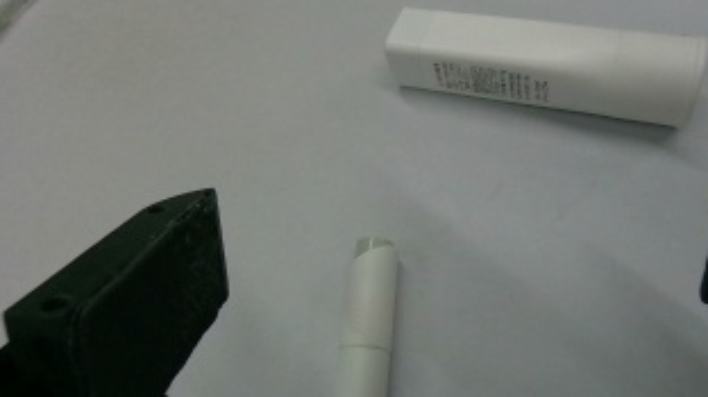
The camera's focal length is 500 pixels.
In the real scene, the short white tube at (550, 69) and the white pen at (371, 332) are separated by 8.4 cm, point to point.
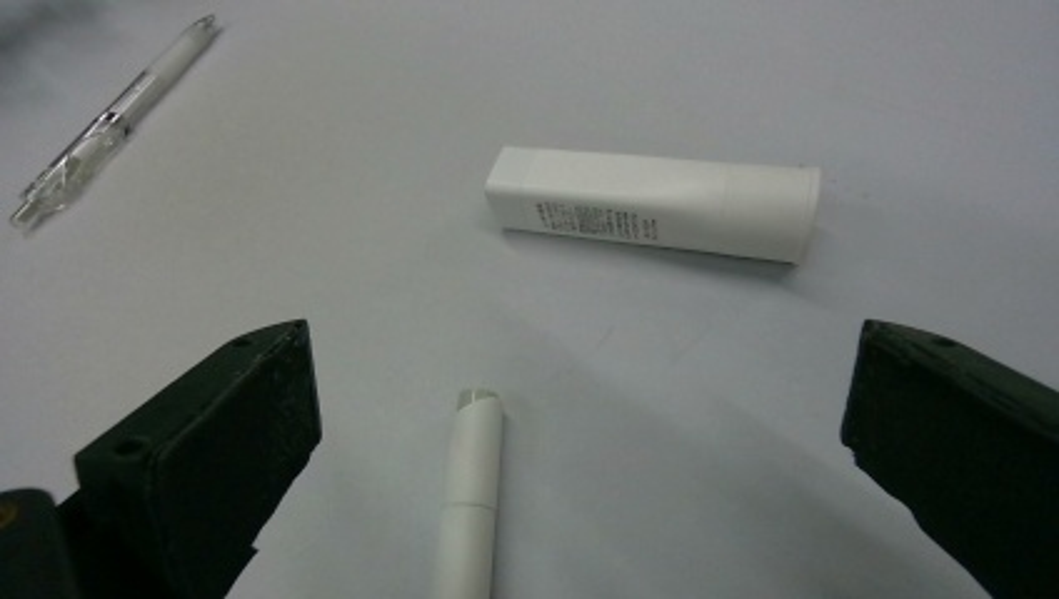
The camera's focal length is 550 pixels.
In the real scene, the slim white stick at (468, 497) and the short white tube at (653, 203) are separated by 8.6 cm, point to point.
